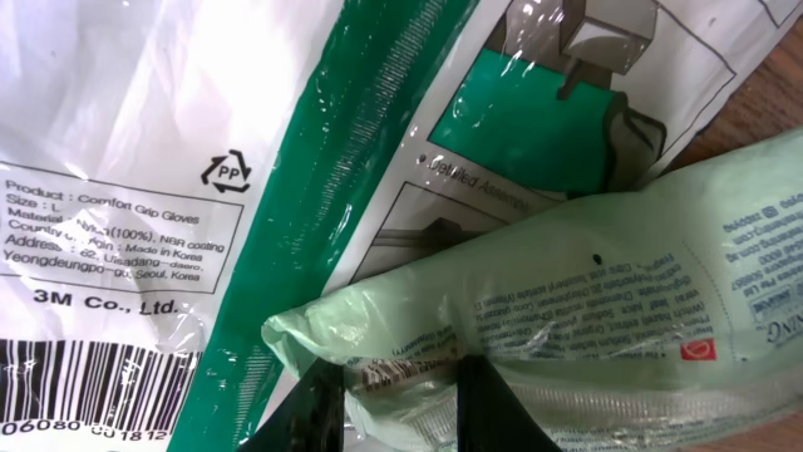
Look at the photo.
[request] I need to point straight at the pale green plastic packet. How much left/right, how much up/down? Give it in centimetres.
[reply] 4.5 cm to the right / 2.4 cm up.
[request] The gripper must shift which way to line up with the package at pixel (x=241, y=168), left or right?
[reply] Left.
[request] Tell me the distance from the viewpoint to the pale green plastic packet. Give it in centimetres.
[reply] 8.0 cm.
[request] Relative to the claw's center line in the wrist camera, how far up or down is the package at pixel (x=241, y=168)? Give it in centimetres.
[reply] 4.9 cm up.
